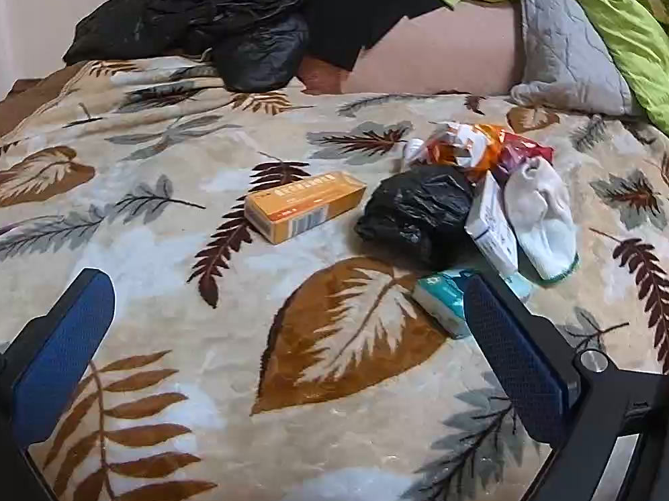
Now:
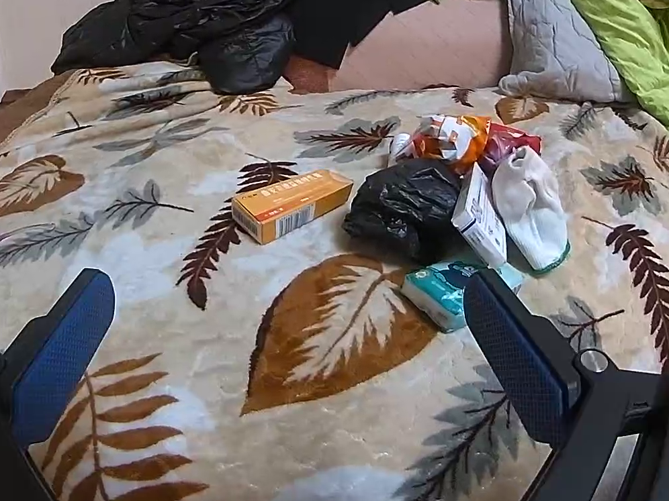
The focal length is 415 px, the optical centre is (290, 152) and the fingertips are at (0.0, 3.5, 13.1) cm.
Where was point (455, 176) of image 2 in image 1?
[468, 184]
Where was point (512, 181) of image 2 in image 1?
[525, 190]
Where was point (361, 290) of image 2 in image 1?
[372, 293]
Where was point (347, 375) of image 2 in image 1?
[358, 377]
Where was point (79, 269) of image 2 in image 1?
[81, 267]
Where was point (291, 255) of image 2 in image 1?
[303, 255]
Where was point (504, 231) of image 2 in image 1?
[515, 240]
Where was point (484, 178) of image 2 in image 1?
[497, 186]
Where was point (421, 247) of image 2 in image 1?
[433, 252]
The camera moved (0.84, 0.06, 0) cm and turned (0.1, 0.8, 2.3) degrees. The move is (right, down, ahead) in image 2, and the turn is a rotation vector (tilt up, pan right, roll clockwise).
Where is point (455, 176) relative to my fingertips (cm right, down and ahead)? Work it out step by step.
Match in image 1: (468, 184)
Lens distortion: small
With the camera's turn undone = (468, 184) rotated by (-0.1, -0.8, -2.3) degrees = (462, 178)
Disparity in x = 462 - 455 = 7 px, too small to triangulate
Depth by eye ~ 32.1 cm
Right of the camera ~ 13.6 cm
Down from the camera ~ 2.0 cm
From the fingertips = (right, down, depth) - fingertips = (13.6, 2.0, 32.1) - (0.0, 3.5, 13.1) = (13.6, -1.5, 19.0) cm
Between the fingers? no
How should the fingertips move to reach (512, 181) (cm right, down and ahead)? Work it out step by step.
Match in image 1: (525, 190)
Lens distortion: too large to triangulate
Depth by eye ~ 29.2 cm
Right of the camera ~ 17.5 cm
Down from the camera ~ 2.3 cm
From the fingertips = (right, down, depth) - fingertips = (17.5, 2.3, 29.2) - (0.0, 3.5, 13.1) = (17.5, -1.2, 16.1) cm
Between the fingers? no
